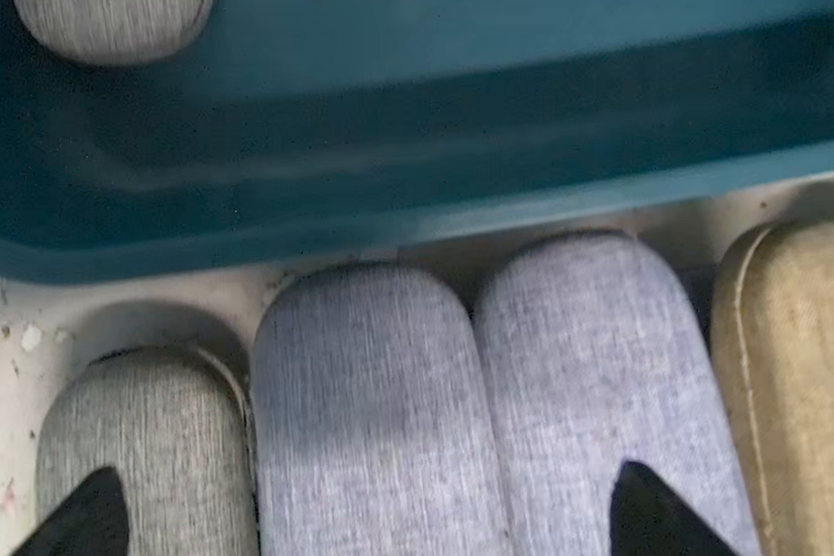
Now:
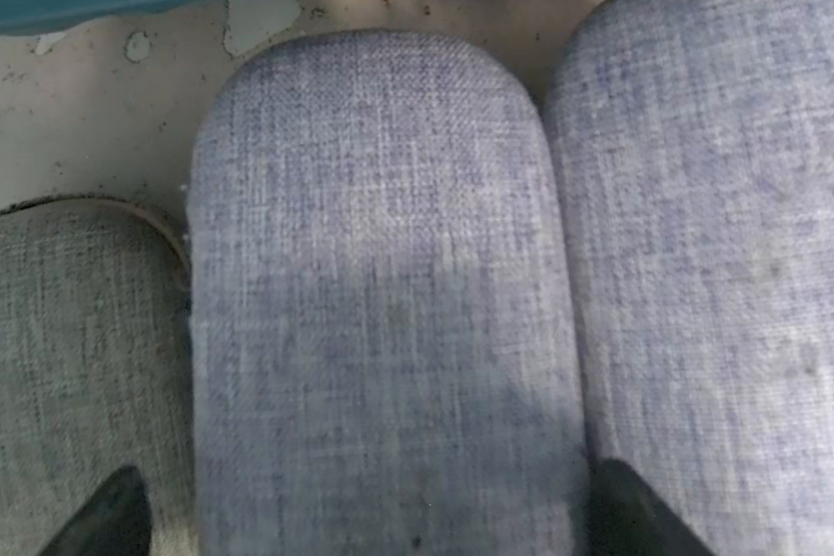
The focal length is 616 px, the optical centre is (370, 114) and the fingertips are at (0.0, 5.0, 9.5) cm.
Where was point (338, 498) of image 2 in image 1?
out of view
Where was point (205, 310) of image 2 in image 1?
[268, 462]
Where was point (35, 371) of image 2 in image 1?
[138, 482]
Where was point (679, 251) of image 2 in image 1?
[564, 423]
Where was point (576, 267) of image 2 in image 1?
[501, 430]
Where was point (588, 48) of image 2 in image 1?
[502, 290]
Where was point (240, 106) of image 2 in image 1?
[280, 327]
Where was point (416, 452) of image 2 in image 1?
[401, 543]
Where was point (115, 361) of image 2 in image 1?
[195, 475]
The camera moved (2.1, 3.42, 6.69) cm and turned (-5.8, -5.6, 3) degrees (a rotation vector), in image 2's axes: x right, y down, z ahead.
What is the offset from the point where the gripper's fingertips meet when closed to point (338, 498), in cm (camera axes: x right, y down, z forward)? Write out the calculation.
In image 1: out of view, so can't triangulate
Depth: about 8.8 cm
Right of the camera: about -0.5 cm
Down from the camera: about 5.1 cm
From the fingertips = (right, down, depth) - fingertips = (-0.5, 5.1, 8.8) - (0.0, 5.0, 9.5) = (-0.5, 0.1, -0.7) cm
If I closed now, would that point be between the fingertips? yes
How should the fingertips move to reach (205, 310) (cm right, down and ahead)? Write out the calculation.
In image 1: (268, 462)
Lens distortion: small
Corrected for the turn = (268, 462) rotated by (5.8, 5.6, -3) degrees = (348, 384)
Shift in x = 348 - 205 = 143 px
Pixels from centre = 348 - 370 = -22 px
Depth = (focal length * move right - pixels from centre * move ahead) / shift = (616 * 2.1 - (-22) * 6.69) / 143 = (1293.6 - (-147.18)) / 143 = 1440.78 / 143 = 10.1 cm
Right of the camera: about -2.7 cm
Down from the camera: about 3.0 cm
From the fingertips = (right, down, depth) - fingertips = (-2.7, 3.0, 10.1) - (0.0, 5.0, 9.5) = (-2.7, -2.0, 0.6) cm
If I closed now, would that point be between the fingertips? maybe
